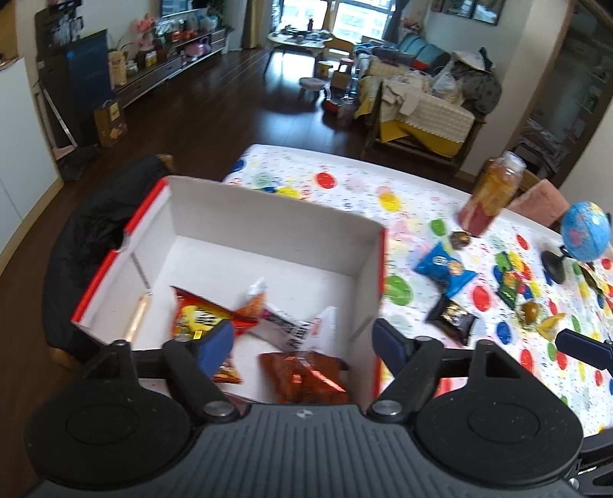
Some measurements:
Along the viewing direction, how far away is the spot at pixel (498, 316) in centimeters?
40 cm
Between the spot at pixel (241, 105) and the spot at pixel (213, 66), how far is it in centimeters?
138 cm
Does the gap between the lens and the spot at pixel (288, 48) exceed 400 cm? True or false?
false
